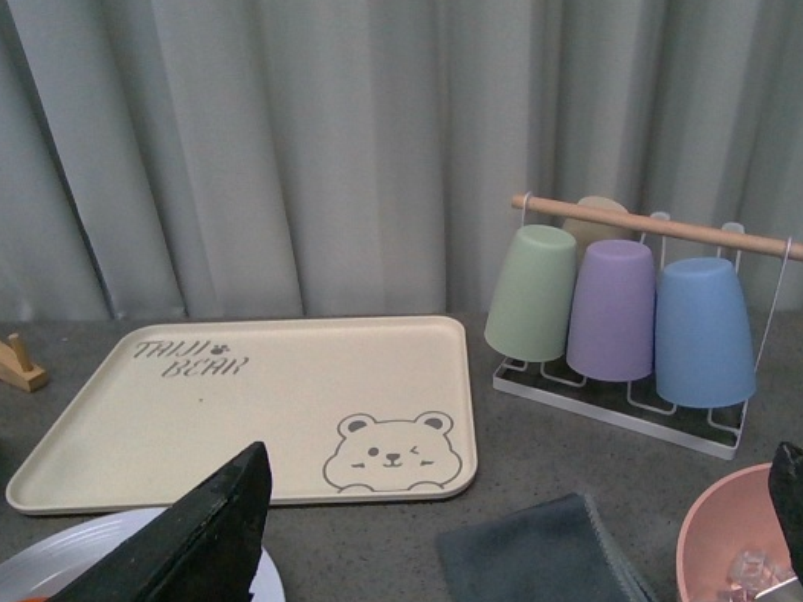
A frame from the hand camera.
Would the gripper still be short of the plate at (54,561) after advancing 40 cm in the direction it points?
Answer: no
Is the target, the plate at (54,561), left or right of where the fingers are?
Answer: left
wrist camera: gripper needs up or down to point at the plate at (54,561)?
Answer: down
